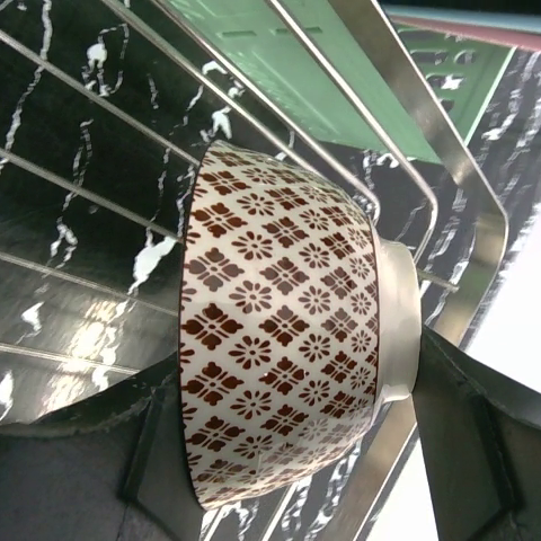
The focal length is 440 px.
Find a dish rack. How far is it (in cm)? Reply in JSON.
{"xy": [358, 72], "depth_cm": 14.4}
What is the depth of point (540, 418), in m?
0.07
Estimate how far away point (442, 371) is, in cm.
10.7
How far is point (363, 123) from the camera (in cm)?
18.5
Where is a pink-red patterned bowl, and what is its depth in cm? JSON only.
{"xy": [301, 310], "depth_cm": 9.8}
